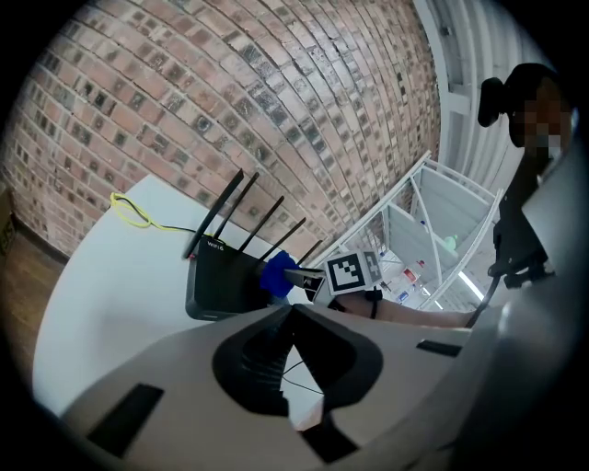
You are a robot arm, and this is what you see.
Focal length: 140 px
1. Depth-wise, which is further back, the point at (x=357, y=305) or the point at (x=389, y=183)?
The point at (x=389, y=183), by depth.
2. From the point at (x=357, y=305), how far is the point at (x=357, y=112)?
The distance is about 69.1 centimetres.
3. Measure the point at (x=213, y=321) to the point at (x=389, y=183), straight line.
Approximately 113.4 centimetres.
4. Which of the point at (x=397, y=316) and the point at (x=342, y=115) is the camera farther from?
Looks like the point at (x=342, y=115).
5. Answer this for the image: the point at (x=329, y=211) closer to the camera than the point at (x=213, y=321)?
no
